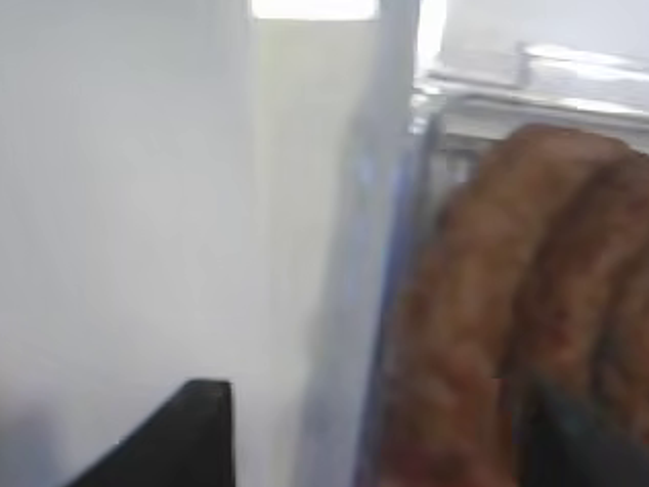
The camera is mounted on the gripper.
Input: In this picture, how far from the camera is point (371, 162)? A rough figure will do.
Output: About 25 centimetres.
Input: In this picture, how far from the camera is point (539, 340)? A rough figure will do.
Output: About 20 centimetres.
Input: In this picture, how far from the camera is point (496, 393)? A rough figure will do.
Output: About 21 centimetres.
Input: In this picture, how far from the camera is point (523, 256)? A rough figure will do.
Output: About 20 centimetres.
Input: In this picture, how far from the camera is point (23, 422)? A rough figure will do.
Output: About 26 centimetres.
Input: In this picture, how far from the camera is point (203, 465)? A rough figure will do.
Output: About 10 centimetres.
